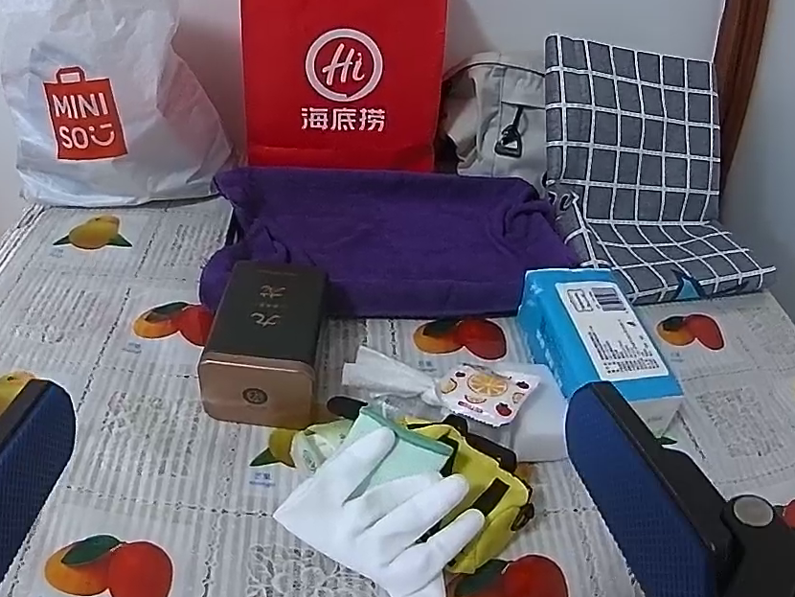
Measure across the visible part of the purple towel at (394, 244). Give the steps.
True size ≈ 34.0 cm
Edge pixels: (237, 239), (570, 251)
Size in the image = √((570 − 237)² + (251 − 239)²) = 333 px
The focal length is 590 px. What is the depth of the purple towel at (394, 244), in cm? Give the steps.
Distance from the camera = focal length × true size / size in the image = 590 × 34.0 / 333 = 60.2 cm
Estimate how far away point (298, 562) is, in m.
0.32
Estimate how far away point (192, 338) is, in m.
0.49
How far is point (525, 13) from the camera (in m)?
0.73
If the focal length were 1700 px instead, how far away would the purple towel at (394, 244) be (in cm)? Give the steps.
Distance from the camera = focal length × true size / size in the image = 1700 × 34.0 / 333 = 173.6 cm
